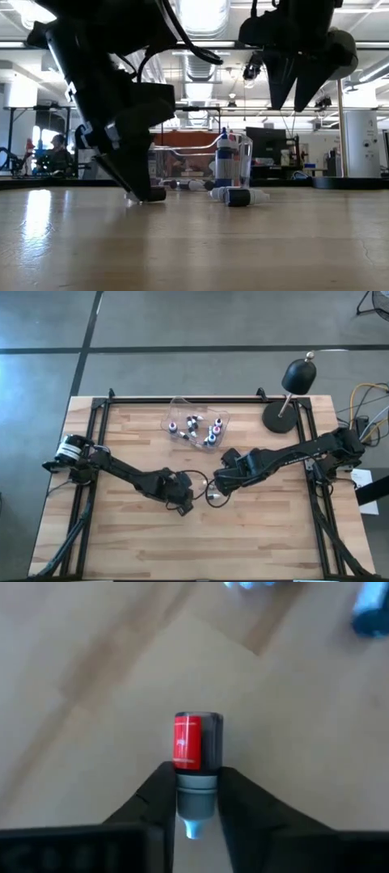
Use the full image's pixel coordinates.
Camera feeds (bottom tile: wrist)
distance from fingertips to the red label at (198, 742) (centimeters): 2.2
